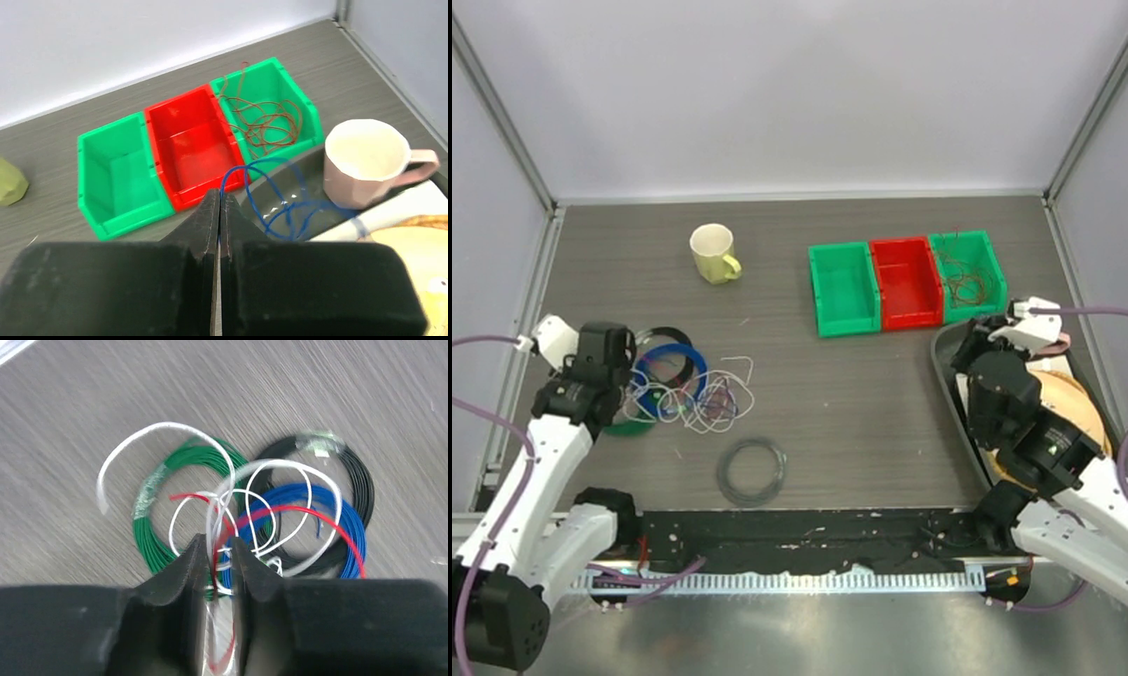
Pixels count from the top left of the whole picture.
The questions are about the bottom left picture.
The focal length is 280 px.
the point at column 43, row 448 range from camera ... 23 cm
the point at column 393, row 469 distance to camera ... 30 cm
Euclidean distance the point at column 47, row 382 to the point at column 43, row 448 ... 6 cm
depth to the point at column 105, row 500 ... 24 cm
